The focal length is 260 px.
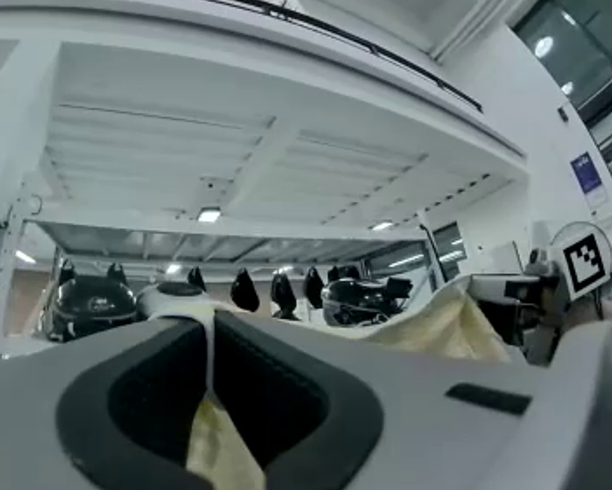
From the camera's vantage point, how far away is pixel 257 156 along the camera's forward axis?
218.2 centimetres

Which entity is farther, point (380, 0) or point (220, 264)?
point (380, 0)

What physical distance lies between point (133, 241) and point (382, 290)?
46.07 inches

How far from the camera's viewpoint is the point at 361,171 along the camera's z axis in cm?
292.3

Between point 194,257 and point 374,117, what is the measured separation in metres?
1.473

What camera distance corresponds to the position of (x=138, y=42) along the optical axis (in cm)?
78.4

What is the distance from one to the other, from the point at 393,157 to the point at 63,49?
2940 millimetres

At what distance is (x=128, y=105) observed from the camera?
130.8 cm

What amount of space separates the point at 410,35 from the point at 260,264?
4677mm

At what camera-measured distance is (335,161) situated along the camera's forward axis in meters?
2.600

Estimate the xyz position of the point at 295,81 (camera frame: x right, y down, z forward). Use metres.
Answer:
(-0.006, -0.860, 1.257)

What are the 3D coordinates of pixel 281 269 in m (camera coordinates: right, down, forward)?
(-0.152, 0.159, 1.751)

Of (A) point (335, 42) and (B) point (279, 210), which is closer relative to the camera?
(A) point (335, 42)

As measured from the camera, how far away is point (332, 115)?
63.90 inches

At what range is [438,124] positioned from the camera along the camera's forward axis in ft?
6.662

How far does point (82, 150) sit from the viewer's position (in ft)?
5.097

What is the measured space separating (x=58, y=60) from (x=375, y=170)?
2.976 metres

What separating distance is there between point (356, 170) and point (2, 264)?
2.931m

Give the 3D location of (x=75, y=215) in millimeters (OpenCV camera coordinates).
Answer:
(-707, -58, 615)

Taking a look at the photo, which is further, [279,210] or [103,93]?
[279,210]

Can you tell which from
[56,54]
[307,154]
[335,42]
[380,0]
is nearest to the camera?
[56,54]

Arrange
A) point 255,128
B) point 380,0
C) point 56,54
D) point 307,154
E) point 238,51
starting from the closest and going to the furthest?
point 56,54, point 238,51, point 255,128, point 307,154, point 380,0

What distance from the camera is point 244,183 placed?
95.83 inches
